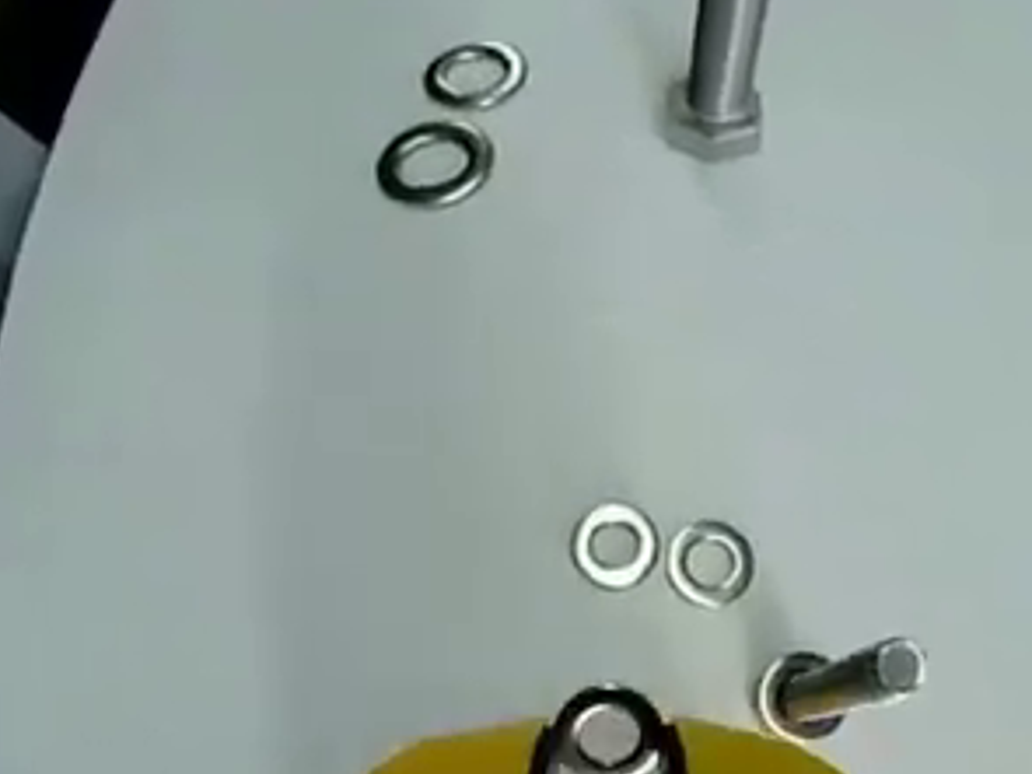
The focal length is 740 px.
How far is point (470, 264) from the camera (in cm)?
19.8
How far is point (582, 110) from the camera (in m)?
0.226
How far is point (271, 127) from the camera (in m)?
0.228
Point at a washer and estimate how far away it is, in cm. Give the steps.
Position in the image: (711, 530)
Edge pixels: (678, 532), (740, 594)
Span in the image = sqrt((740 - 678)^2 + (594 - 532)^2) = 88 px
True span ≈ 2.0 cm
Depth = focal length * true span / span in the image = 740 * 2.0 / 88 = 16.8 cm
